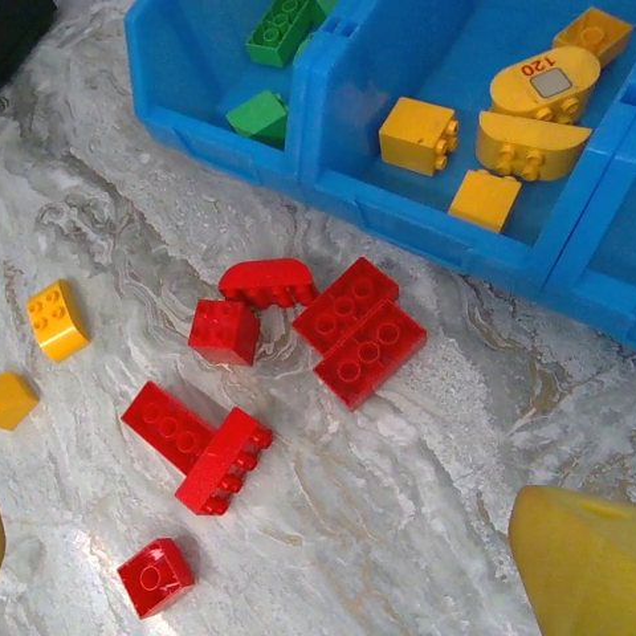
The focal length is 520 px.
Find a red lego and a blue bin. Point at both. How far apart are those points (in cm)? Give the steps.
Red lego: at (158, 577), depth ≈ 30.3 cm
Blue bin: at (437, 52), depth ≈ 37.4 cm
Difference across the image ≈ 39.6 cm
Depth difference = 37.4 − 30.3 = 7.1 cm
Distance = √(difference across the image² + depth difference²) = √(39.6² + 7.1²) = 40.2 cm
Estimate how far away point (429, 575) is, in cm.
27.6
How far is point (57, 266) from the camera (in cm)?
43.5
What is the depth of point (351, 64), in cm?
29.0
